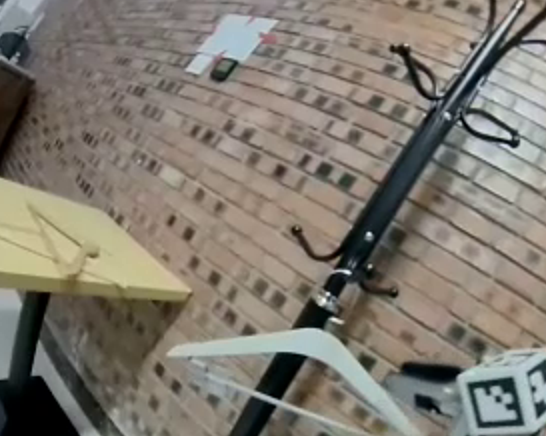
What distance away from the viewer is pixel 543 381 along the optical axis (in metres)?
0.173

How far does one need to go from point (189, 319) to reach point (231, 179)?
444mm

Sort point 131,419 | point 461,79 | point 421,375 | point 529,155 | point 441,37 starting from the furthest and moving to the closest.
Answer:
point 131,419 > point 441,37 > point 529,155 > point 461,79 > point 421,375

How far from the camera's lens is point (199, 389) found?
0.832 m

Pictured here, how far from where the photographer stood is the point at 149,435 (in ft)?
2.913

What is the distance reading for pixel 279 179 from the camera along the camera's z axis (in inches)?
35.30

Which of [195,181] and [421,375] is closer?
[421,375]

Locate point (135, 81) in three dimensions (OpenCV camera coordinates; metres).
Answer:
(-0.651, -0.652, 1.453)

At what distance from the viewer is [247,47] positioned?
1151mm

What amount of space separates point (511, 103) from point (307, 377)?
0.912m

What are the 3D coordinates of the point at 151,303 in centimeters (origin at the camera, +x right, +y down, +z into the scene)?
(-42.1, 26.6, 100.9)

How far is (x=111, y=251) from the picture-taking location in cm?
89.2

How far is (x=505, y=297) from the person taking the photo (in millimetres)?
525

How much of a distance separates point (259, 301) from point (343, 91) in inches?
25.64

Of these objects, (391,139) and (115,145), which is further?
(115,145)

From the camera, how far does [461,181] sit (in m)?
0.658

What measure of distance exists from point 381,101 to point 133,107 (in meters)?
1.072

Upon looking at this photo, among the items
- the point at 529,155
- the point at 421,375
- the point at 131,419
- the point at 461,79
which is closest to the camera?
the point at 421,375

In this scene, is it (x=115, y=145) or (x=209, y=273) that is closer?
(x=209, y=273)

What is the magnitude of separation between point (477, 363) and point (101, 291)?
2.887 ft

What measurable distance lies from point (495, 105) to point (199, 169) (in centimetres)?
90.0

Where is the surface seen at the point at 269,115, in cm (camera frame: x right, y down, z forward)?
(-1.9, -32.2, 99.0)

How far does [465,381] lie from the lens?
21.2cm
